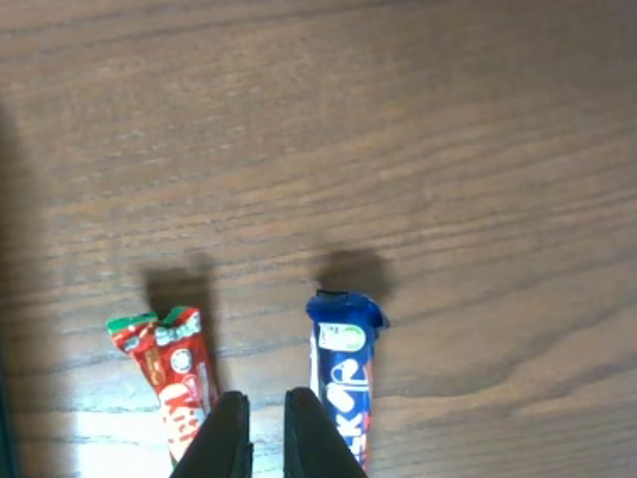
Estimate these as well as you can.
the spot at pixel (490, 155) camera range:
10.0 inches
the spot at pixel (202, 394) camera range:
9.1 inches
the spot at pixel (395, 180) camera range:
9.9 inches
